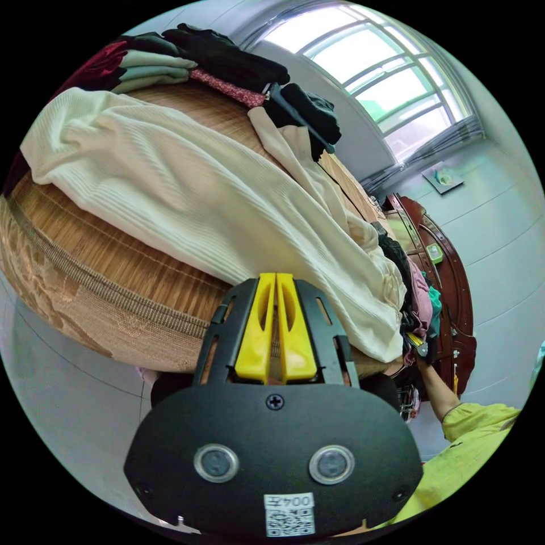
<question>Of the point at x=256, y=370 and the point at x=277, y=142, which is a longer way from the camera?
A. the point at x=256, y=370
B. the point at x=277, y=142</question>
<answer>B. the point at x=277, y=142</answer>
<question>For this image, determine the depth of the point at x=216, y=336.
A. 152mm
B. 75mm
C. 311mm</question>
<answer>B. 75mm</answer>
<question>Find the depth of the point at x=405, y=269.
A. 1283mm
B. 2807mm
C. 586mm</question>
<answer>C. 586mm</answer>
